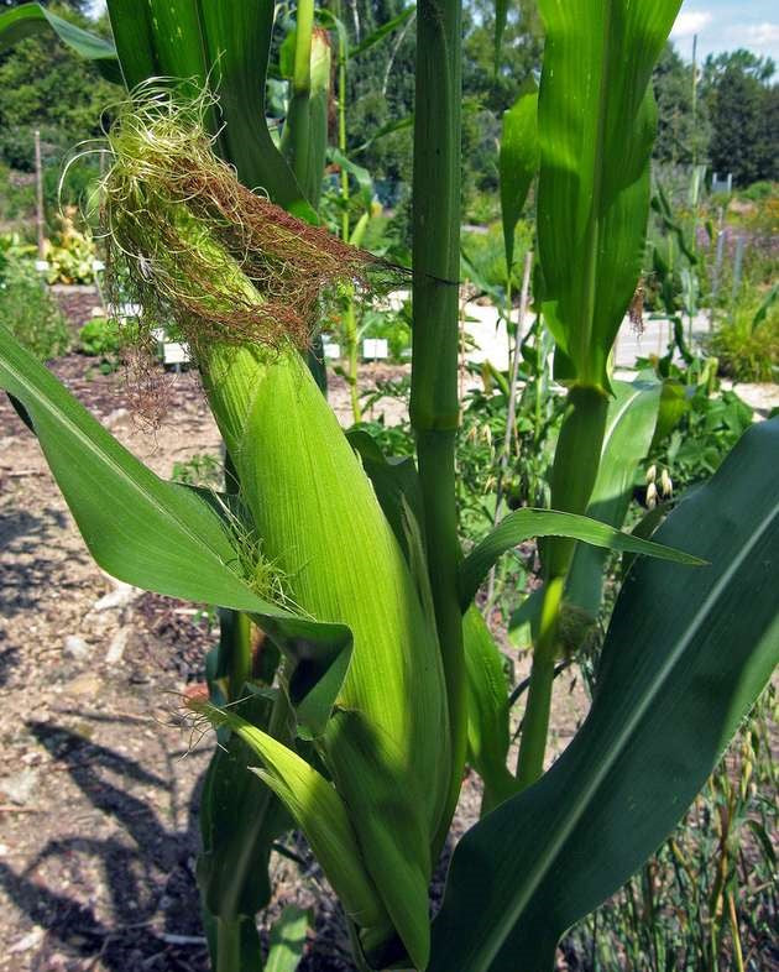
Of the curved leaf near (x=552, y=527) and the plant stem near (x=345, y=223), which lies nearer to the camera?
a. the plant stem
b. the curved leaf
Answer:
b. the curved leaf
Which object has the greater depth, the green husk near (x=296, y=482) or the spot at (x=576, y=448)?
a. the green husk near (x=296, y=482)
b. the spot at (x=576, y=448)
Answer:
b. the spot at (x=576, y=448)
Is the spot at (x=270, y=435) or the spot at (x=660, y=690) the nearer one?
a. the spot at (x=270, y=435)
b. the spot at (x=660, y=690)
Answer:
a. the spot at (x=270, y=435)
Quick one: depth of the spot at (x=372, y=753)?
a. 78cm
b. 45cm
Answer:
b. 45cm
